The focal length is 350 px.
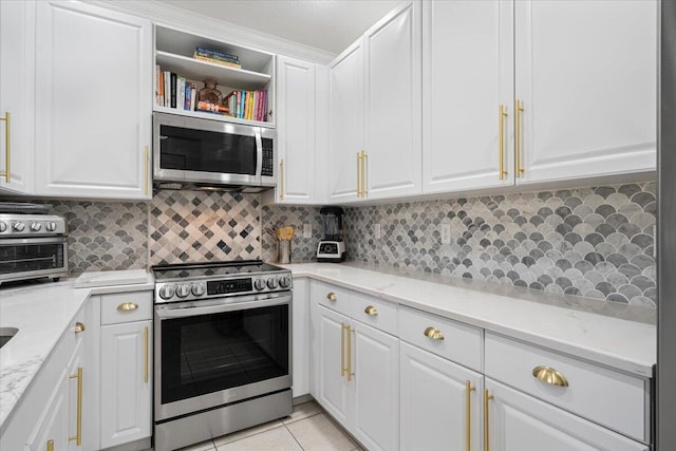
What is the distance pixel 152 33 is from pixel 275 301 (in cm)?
180

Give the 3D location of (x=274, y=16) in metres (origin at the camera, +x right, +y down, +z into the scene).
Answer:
(-0.44, -1.45, 2.45)

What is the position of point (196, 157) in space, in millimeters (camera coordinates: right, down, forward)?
(-892, -428, 2229)

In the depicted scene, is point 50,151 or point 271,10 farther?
point 271,10

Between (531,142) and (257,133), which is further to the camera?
(257,133)

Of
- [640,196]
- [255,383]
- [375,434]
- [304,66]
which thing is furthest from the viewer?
[304,66]

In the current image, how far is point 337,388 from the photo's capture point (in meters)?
2.03

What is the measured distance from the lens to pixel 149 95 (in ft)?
7.00

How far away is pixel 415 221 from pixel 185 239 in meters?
1.64

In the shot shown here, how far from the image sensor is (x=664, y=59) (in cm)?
66

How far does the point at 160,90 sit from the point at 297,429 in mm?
2270

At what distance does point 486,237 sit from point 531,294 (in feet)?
1.35

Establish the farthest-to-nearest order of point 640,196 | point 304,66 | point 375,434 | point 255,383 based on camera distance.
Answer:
point 304,66
point 255,383
point 375,434
point 640,196

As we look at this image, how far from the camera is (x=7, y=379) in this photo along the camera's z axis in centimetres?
73

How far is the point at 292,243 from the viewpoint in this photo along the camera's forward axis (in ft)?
9.65

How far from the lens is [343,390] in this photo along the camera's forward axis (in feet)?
6.44

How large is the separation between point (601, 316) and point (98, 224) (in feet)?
8.86

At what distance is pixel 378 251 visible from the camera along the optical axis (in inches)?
106

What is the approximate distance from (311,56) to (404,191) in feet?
5.58

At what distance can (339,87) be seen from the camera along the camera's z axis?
258 centimetres

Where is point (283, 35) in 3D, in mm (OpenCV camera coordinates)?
(-420, -1467, 2717)

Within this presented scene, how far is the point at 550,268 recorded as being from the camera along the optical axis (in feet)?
5.16

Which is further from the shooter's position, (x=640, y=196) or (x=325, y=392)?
(x=325, y=392)
